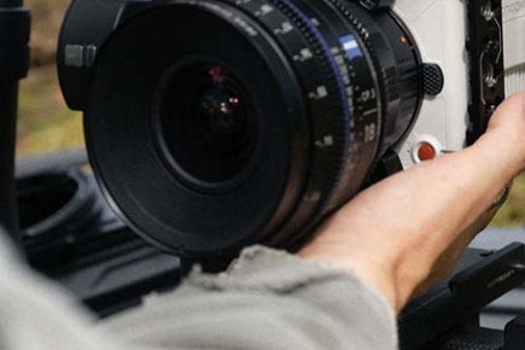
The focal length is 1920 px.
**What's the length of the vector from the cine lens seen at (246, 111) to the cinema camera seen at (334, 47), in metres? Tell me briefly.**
Straight-line distance, the cine lens seen at (246, 111) to the cinema camera seen at (334, 47): 0.047 metres.

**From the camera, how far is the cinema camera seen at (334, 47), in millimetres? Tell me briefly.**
The cinema camera seen at (334, 47) sits 804 millimetres from the camera.

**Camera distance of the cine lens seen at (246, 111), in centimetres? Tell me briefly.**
The estimated depth of the cine lens seen at (246, 111) from the camera is 81.2 centimetres.

